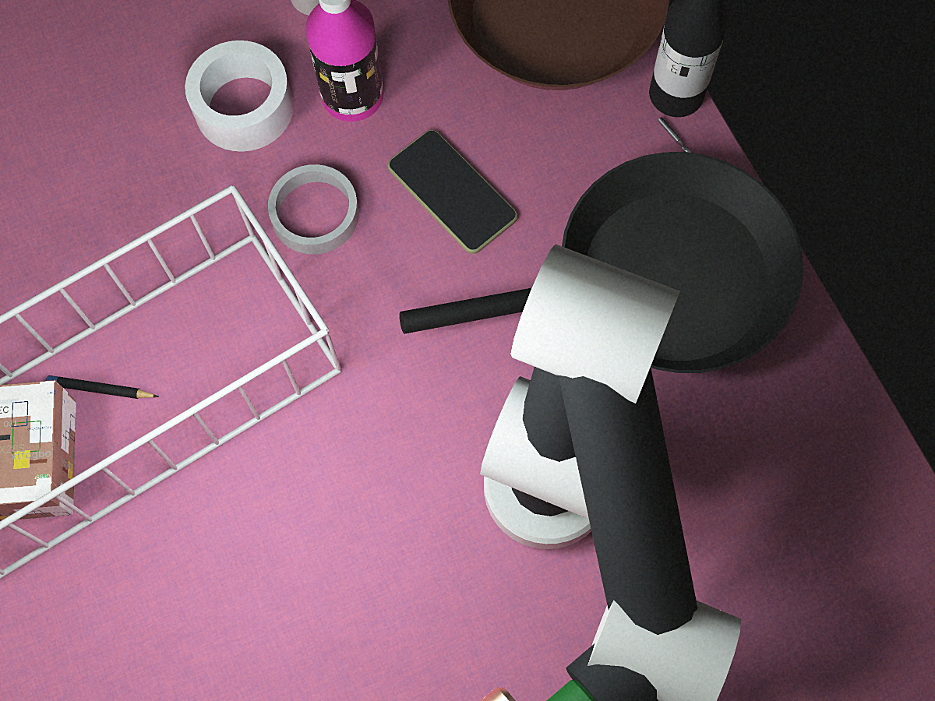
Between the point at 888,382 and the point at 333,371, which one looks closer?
the point at 333,371

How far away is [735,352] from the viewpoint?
3.979ft

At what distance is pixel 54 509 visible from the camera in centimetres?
116.3

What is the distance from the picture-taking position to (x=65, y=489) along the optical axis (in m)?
1.079

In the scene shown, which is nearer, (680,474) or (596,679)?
(596,679)

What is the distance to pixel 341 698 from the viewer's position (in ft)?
3.705

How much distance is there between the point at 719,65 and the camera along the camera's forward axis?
7.360 ft

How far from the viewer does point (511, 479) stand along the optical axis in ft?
3.380

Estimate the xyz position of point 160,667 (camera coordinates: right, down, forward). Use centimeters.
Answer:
(-28.4, 29.4, 114.0)

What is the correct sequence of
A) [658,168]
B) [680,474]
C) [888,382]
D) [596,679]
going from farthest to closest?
[888,382]
[658,168]
[680,474]
[596,679]

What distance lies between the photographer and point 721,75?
7.338ft

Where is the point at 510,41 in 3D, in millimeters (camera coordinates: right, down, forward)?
(48, -340, 1358)

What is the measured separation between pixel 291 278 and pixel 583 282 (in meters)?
0.351

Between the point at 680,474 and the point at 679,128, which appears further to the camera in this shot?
the point at 679,128

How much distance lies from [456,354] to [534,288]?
356 millimetres

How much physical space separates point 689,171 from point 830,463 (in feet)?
1.079

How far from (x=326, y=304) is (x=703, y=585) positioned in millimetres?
465

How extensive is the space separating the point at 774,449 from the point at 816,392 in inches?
2.93

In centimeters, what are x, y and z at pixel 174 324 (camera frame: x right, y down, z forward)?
(-29.9, -2.7, 125.4)

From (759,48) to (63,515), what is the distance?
1580 mm

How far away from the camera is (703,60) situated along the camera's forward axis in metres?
1.227

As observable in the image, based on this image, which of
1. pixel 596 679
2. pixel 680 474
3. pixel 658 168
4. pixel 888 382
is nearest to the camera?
pixel 596 679

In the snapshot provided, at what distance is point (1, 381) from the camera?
1228 millimetres
